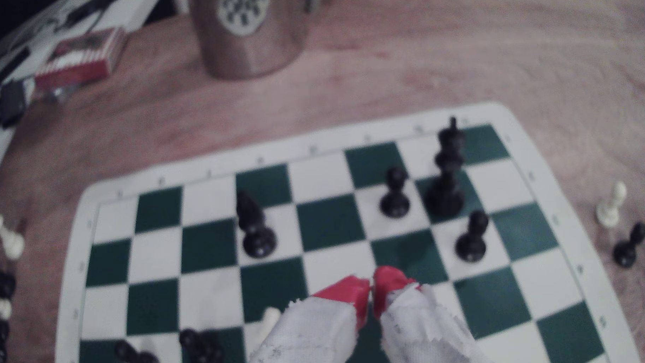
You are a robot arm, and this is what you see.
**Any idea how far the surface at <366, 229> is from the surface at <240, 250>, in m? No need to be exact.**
~0.07 metres

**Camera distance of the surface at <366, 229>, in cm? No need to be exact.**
~25 centimetres

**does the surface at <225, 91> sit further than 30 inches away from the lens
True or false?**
False

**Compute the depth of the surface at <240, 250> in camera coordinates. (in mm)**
~248 millimetres

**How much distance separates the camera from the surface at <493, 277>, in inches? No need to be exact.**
~9 inches

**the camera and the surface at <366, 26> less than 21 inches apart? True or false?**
True

